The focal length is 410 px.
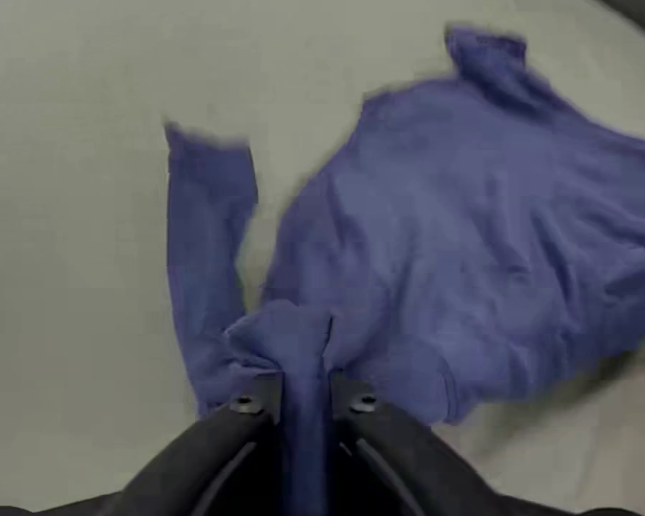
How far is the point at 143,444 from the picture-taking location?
8.00 inches

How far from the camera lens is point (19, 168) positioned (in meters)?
0.318

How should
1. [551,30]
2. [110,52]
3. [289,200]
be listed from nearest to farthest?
[289,200] < [110,52] < [551,30]

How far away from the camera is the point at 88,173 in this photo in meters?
0.321

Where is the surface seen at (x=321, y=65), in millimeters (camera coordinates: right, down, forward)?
(0, -230, 456)

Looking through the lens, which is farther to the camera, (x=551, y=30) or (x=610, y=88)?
(x=551, y=30)

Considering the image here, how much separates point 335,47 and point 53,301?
44.6 cm

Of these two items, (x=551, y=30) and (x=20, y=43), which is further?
(x=551, y=30)

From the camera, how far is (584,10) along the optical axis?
786 mm

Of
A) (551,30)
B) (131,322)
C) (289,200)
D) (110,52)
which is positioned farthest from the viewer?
(551,30)

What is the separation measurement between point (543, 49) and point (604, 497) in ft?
2.161

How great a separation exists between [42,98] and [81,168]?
0.559 ft

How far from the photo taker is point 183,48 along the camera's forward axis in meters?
0.468

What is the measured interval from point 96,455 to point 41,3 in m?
0.860

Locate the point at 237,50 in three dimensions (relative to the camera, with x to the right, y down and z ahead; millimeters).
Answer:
(-108, -264, 470)

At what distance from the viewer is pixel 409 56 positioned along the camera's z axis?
0.492 meters

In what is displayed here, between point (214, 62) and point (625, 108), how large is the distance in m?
0.598

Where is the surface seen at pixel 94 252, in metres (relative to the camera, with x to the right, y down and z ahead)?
(-0.169, 0.000, 0.275)

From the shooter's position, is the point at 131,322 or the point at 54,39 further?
the point at 54,39

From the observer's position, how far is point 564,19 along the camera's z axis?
70.4 centimetres

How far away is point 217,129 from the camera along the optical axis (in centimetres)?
36.9

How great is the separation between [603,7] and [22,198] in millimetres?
1382

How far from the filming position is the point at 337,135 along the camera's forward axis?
1.234 feet
